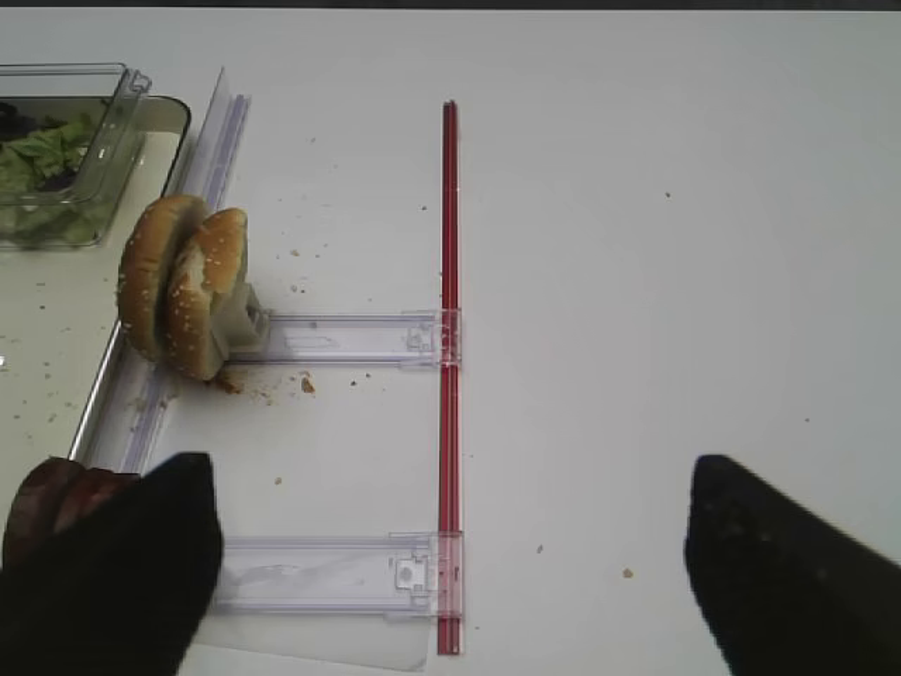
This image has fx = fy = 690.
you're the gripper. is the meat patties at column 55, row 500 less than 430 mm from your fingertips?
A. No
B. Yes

B

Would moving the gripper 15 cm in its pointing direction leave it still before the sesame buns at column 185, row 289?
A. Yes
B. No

A

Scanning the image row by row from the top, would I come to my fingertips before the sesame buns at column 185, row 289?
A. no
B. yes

A

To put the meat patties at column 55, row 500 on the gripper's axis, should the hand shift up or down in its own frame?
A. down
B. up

A

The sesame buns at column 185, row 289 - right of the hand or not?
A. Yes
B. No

B

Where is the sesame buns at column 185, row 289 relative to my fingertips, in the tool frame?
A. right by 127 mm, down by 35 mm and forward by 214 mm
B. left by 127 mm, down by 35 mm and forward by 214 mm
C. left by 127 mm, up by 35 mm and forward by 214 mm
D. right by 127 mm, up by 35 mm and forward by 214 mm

B

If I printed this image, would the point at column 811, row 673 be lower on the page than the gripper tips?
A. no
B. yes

B

